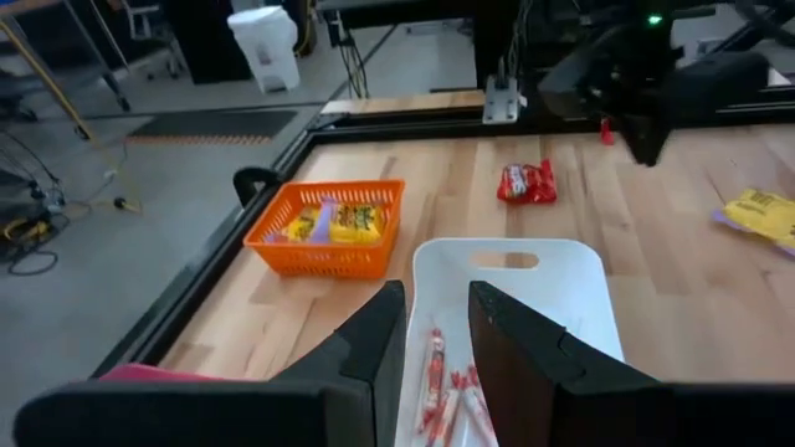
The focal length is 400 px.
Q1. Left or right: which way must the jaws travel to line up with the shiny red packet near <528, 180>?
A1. right

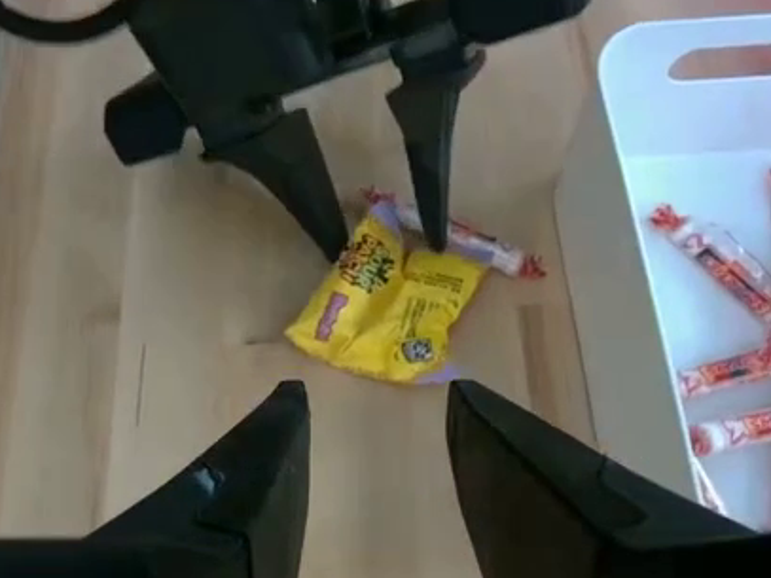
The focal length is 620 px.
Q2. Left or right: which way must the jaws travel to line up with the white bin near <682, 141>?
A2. right

